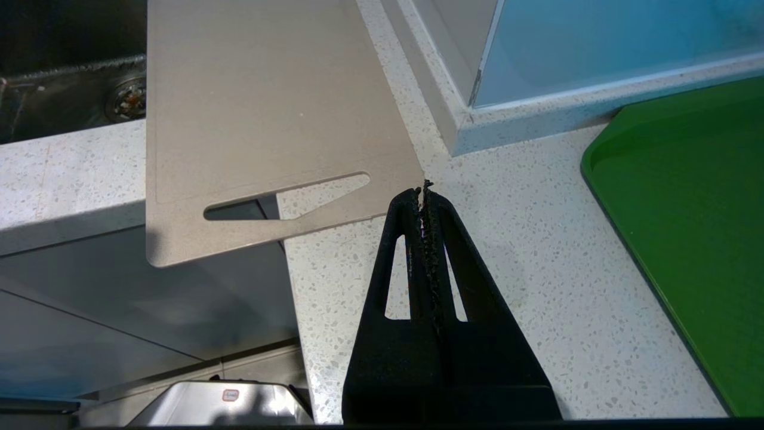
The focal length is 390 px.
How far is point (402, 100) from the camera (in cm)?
40.4
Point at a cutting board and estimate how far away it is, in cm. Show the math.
Position in the image: (274, 120)
Endpoints: (147, 133), (407, 133)
Size in the image = 407 - 147 = 260 px
Physical size ~ 26.2 cm
Depth = focal length * physical size / size in the image = 390 * 26.2 / 260 = 39.3 cm
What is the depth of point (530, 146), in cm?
38.5
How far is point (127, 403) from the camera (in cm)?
112.7
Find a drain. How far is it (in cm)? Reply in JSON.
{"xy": [126, 103], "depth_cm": 71.8}
